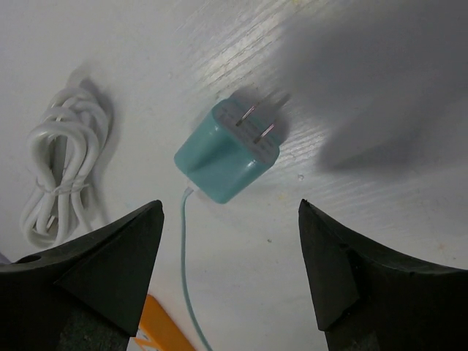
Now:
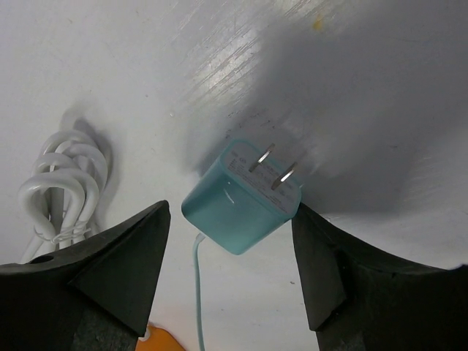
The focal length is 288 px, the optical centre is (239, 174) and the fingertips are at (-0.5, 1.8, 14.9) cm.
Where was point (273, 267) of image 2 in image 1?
[252, 223]
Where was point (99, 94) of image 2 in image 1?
[106, 55]
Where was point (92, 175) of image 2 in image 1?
[94, 131]
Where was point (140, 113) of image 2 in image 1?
[141, 74]
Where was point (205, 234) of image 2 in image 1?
[194, 183]
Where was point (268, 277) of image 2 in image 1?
[248, 234]
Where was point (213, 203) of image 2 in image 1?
[202, 154]
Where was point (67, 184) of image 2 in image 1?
[72, 134]
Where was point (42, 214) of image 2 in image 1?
[46, 165]
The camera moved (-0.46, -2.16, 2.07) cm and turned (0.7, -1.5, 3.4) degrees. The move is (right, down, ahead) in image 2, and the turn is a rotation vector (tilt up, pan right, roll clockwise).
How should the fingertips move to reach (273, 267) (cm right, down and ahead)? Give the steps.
Same point in image 1: (252, 223)
Lens distortion: small
Corrected for the turn = (252, 223) rotated by (-0.7, 1.5, -3.4) degrees = (263, 226)
Shift in y = 226 − 267 = -41 px
Pixels from centre = 226 − 174 = 52 px
Depth = (focal length × move down − pixels from centre × move ahead) / shift = (288 × (-2.16) − 52 × 2.07) / (-41) = (-622.08 − 107.64) / (-41) = -729.72 / (-41) = 17.8 cm
Right of the camera = (x − centre x) × depth / focal length = (273 − 239) × 17.8 / 288 = 2.1 cm
Down from the camera = (y − centre y) × depth / focal length = (267 − 174) × 17.8 / 288 = 5.7 cm
Offset = (right, down, depth) − fingertips = (2.1, 5.7, 17.8) − (-0.5, 1.8, 14.9) = (2.6, 3.9, 2.9) cm
Would the fingertips close on that exact spot? no
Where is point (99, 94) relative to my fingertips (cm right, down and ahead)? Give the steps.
Same point in image 1: (106, 55)
Lens distortion: small
Corrected for the turn = (106, 55) rotated by (-0.7, 1.5, -3.4) degrees = (109, 68)
Shift in y = 68 − 94 = -26 px
Pixels from centre = 68 − 174 = -106 px
Depth = (focal length × move down − pixels from centre × move ahead) / shift = (288 × (-2.16) − (-106) × 2.07) / (-26) = (-622.08 − (-219.42)) / (-26) = -402.66 / (-26) = 15.5 cm
Right of the camera = (x − centre x) × depth / focal length = (99 − 239) × 15.5 / 288 = -7.5 cm
Down from the camera = (y − centre y) × depth / focal length = (94 − 174) × 15.5 / 288 = -4.3 cm
Offset = (right, down, depth) − fingertips = (-7.5, -4.3, 15.5) − (-0.5, 1.8, 14.9) = (-7.0, -6.1, 0.6) cm
Would the fingertips close on that exact spot? no
